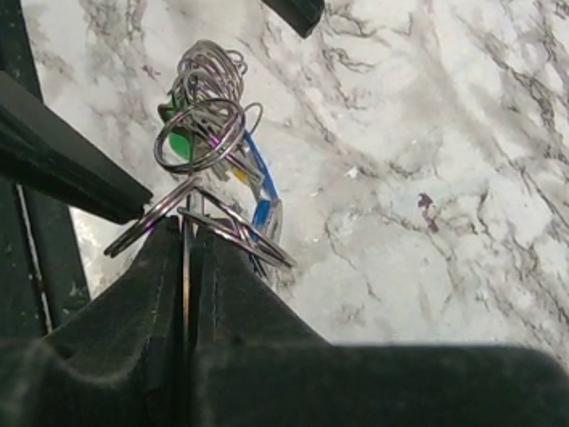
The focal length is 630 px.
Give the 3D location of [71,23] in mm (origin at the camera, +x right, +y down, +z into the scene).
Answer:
(-154, -138, 433)

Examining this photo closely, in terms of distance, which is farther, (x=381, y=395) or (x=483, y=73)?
(x=483, y=73)

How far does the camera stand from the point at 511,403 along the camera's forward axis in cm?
3.3

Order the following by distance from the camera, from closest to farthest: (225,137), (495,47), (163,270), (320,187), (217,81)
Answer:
(163,270) < (225,137) < (217,81) < (320,187) < (495,47)

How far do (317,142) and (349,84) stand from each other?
0.047 m

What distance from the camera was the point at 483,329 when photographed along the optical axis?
1.206ft

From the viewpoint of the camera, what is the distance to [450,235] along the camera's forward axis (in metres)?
0.384

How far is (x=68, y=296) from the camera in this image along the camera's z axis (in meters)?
0.379

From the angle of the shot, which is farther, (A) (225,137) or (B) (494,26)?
(B) (494,26)

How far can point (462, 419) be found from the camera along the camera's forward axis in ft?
0.106

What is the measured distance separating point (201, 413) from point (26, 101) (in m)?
0.124

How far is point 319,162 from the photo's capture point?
39.8 centimetres

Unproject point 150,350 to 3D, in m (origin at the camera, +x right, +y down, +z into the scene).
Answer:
(-0.016, 0.016, 0.074)

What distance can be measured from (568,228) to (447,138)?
8.6 centimetres

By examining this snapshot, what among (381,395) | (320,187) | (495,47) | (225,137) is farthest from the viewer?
(495,47)

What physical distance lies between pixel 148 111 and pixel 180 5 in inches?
3.41

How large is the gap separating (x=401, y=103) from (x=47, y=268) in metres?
0.247

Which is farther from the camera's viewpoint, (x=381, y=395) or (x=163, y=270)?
(x=163, y=270)

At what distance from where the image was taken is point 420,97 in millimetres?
411

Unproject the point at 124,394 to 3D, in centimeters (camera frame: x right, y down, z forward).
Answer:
(-1.2, 1.3, 4.7)

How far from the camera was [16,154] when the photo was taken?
116mm

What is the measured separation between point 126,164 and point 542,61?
279mm

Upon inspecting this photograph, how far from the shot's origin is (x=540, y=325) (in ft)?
1.207
